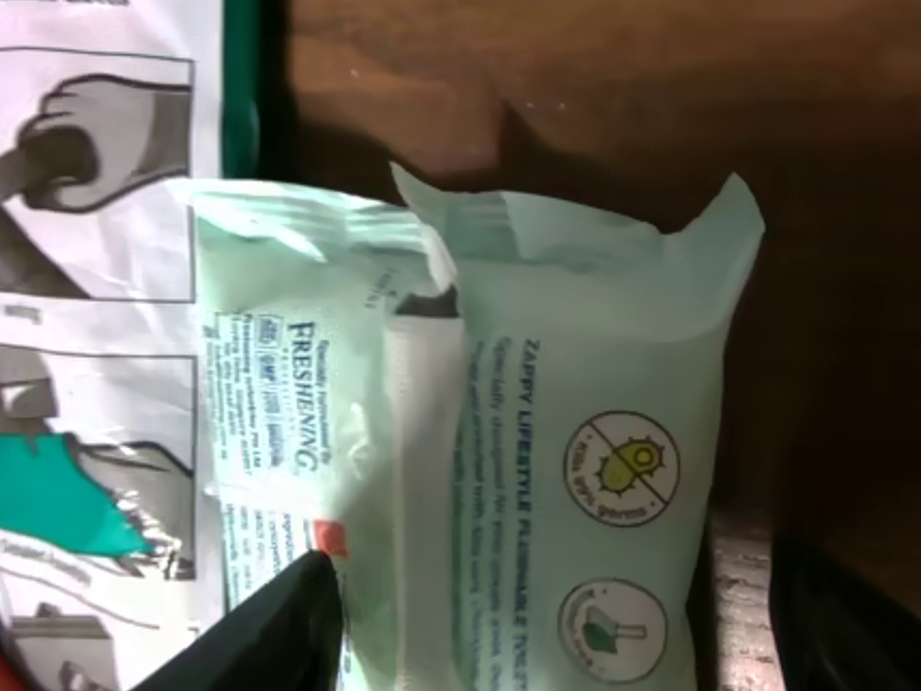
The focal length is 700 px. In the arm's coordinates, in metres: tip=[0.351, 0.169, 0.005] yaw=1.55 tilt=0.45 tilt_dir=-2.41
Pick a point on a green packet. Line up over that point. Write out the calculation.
Green packet: at (588, 459)
Spot straight below the gripper: (536, 604)
Offset right in the picture ≈ 0.009 m
Offset up in the picture ≈ 0.023 m
Picture right, in the arm's axes = (cos(yaw), sin(yaw)) = (cos(1.55), sin(1.55)) = (0.021, 1.000)
Picture up, in the arm's axes = (-sin(yaw), cos(yaw)) = (-1.000, 0.021)
Move = offset right × picture right + offset up × picture up = 0.009 × (0.021, 1.000) + 0.023 × (-1.000, 0.021) = (-0.023, 0.009) m
New position = tip + move = (0.351, 0.169) + (-0.023, 0.009) = (0.328, 0.178) m
Length of the move = √((-0.023)² + 0.009²) = 0.025 m
Lined up before moving (within 0.02 m)? 0.025 ≥ 0.02, so no
